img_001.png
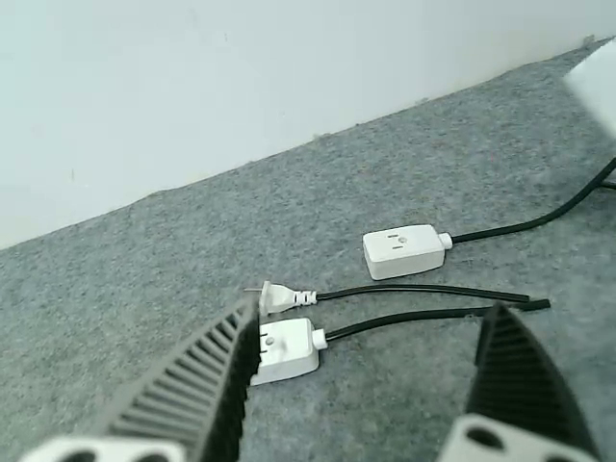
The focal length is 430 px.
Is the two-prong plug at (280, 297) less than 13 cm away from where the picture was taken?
no

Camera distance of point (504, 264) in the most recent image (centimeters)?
About 27.9 cm.

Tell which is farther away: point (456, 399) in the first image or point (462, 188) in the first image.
Point (462, 188) in the first image sits farther back.

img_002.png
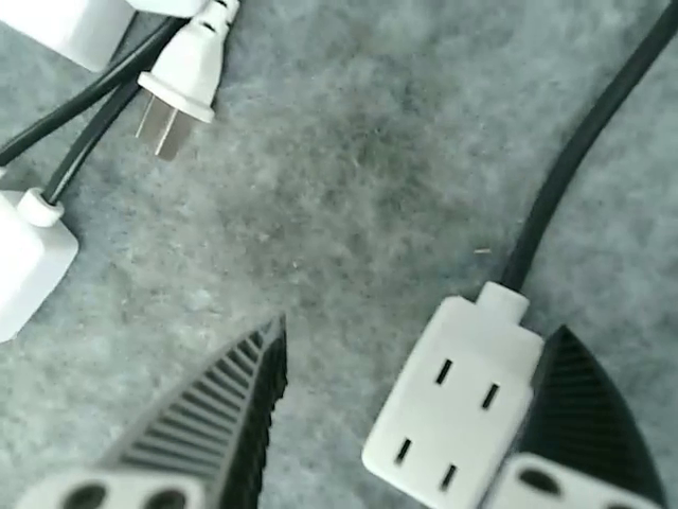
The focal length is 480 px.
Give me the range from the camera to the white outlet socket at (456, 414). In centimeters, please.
11.4 cm, roughly.

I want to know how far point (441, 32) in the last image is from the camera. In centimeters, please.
Close to 12.9 cm.

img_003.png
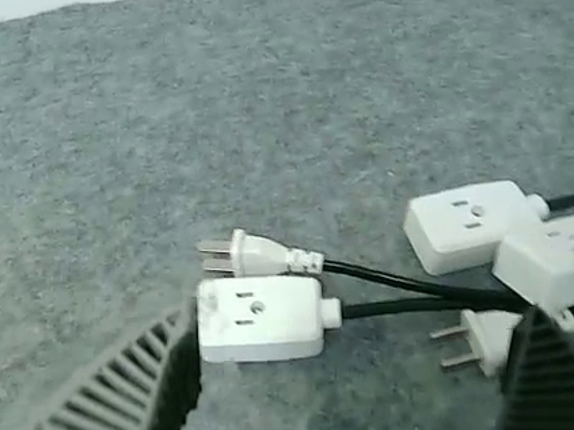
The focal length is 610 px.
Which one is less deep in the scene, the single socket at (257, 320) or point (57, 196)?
Should be the single socket at (257, 320).

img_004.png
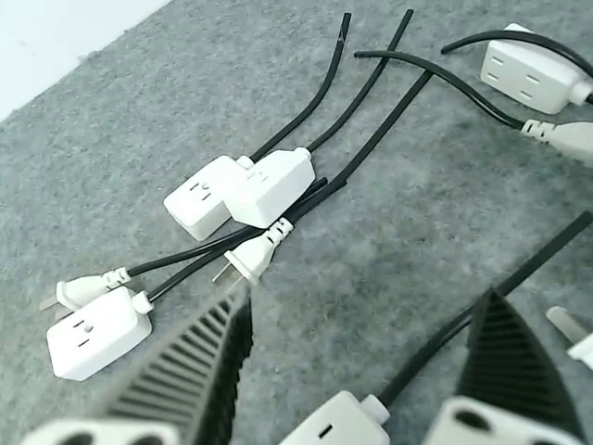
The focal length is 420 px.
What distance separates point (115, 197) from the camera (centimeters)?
28.3 cm from the camera.

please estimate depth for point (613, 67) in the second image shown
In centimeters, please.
Around 12.0 cm.

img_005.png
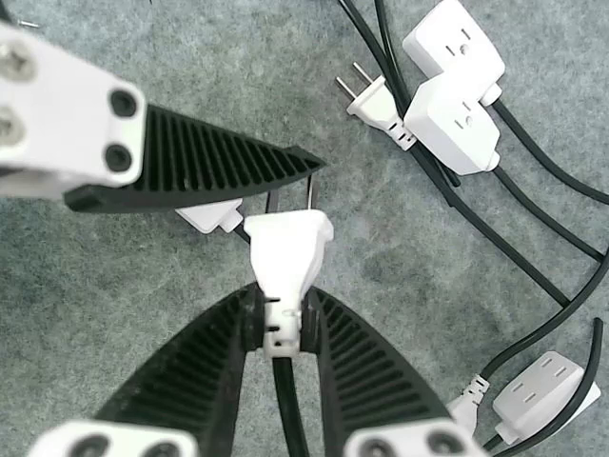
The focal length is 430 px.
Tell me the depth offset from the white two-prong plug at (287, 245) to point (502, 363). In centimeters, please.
Roughly 12.6 cm farther from the camera.

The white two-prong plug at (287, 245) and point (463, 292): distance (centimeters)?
Approximately 15.9 cm.

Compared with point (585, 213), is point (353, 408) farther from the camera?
no

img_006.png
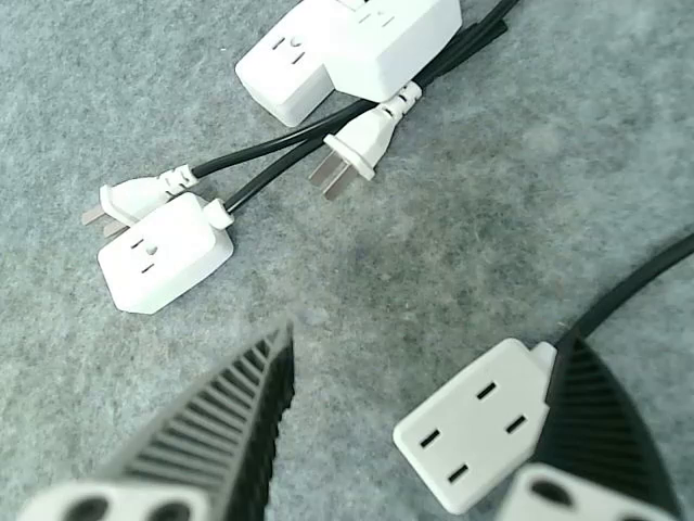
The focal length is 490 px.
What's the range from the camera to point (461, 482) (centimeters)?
Roughly 13.5 cm from the viewpoint.

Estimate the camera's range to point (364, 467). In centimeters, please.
Its depth is about 16.6 cm.

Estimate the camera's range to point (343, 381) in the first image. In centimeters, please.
The depth is 24.6 cm.

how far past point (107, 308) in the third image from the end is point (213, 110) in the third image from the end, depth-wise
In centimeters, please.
Something like 8.0 cm.

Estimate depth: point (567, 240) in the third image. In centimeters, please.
About 23.1 cm from the camera.

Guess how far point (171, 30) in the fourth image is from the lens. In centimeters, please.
About 36.1 cm from the camera.

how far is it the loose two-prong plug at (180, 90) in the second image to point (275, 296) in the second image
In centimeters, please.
They're about 6.4 cm apart.

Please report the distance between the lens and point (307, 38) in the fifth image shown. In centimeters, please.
Somewhere near 22.5 cm.

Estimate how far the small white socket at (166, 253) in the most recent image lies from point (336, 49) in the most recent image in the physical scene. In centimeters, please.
I'd say 9.8 cm.

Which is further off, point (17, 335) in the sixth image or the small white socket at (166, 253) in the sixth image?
It would be point (17, 335) in the sixth image.

